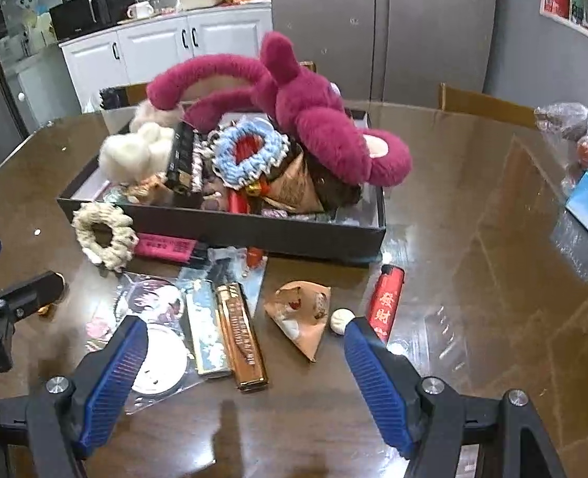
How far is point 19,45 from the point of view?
50.24 inches

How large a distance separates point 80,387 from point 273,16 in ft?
4.200

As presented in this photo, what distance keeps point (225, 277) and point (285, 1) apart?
1140mm

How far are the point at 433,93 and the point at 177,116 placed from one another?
1204mm

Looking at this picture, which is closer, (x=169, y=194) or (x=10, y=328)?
(x=10, y=328)

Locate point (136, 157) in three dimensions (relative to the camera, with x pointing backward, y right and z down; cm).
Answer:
(-25.8, -14.0, -7.4)

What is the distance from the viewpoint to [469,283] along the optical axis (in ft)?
0.831

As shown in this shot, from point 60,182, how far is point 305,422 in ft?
1.381

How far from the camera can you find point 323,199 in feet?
0.921

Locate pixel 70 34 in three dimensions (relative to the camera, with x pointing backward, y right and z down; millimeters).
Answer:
(-1284, -1284, -1241)

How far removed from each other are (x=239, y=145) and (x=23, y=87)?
206.2 cm

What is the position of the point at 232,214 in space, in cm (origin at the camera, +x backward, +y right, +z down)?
(-24.2, -4.6, -1.9)

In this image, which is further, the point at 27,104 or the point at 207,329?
the point at 27,104

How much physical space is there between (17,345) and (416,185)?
17.20 inches

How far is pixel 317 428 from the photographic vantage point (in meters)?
0.179

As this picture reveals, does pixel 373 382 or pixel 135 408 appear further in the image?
pixel 135 408

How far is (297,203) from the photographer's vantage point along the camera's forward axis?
0.907 ft

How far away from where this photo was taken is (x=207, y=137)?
34.7 centimetres

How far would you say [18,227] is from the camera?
0.294 meters

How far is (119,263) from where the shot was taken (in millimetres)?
246

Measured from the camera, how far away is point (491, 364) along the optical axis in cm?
20.2

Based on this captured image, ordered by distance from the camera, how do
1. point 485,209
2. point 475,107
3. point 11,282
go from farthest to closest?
point 475,107 → point 485,209 → point 11,282

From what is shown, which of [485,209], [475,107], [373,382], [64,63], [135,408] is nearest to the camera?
[373,382]
